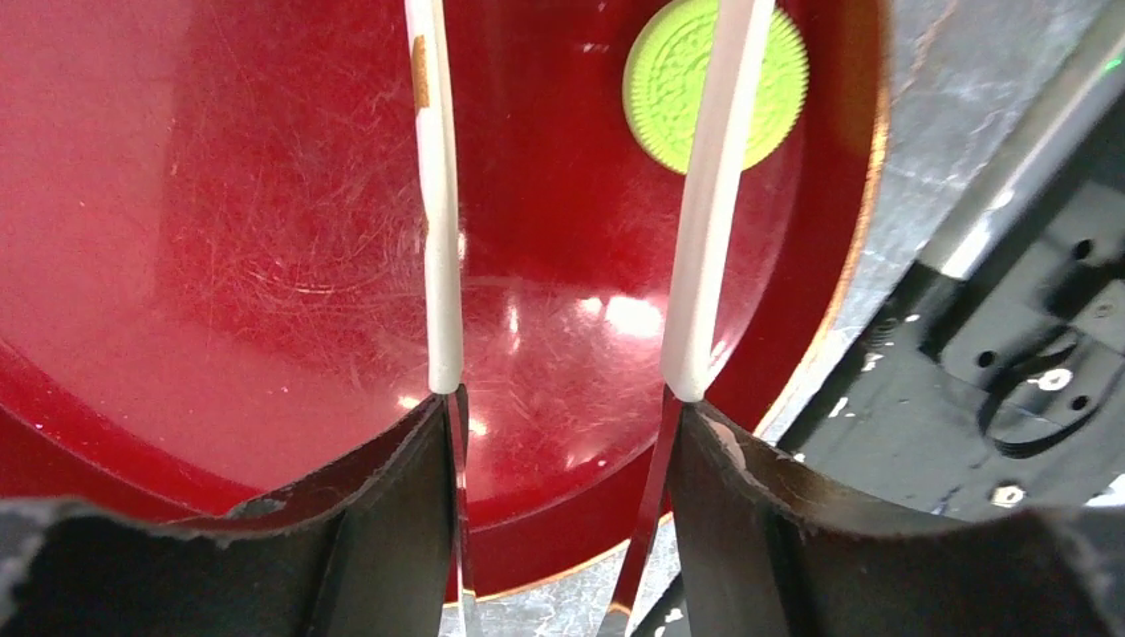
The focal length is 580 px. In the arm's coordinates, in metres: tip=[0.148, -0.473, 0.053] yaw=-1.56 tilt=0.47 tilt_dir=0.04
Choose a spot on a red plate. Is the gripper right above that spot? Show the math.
Red plate: at (212, 325)
Where the gripper would land: (566, 333)
Offset right in the image: about -0.113 m
Offset up in the image: about 0.003 m
Image right, in the arm's axes = (cos(yaw), sin(yaw)) = (cos(-1.56), sin(-1.56)) = (0.011, -1.000)
Image up, in the arm's axes = (-sin(yaw), cos(yaw)) = (1.000, 0.011)
Move = offset right * image right + offset up * image up = -0.113 * (0.011, -1.000) + 0.003 * (1.000, 0.011) = (0.002, 0.113) m
Goal = tip + move = (0.148, -0.473) + (0.002, 0.113) = (0.150, -0.360) m
Distance to move = sqrt(0.002^2 + 0.113^2) = 0.113 m
Lined up (within 0.02 m)? 0.113 >= 0.02, so no
